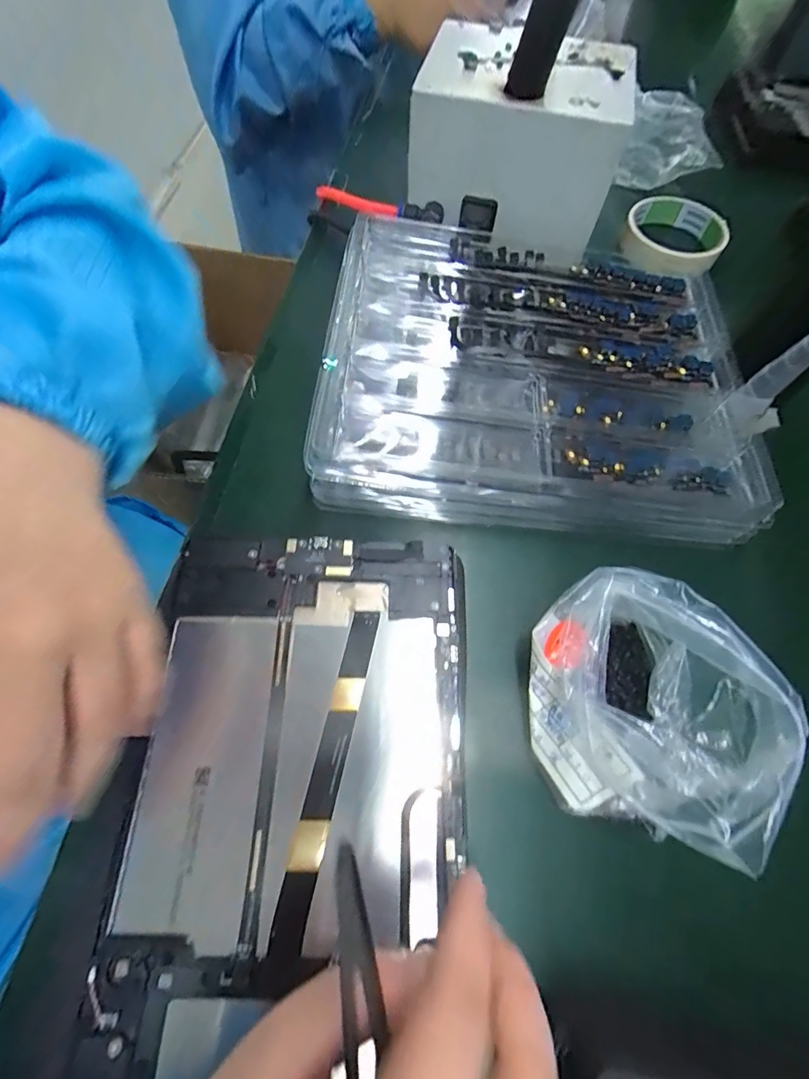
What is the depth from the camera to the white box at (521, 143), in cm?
37.5
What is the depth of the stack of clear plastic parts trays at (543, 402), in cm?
30.9
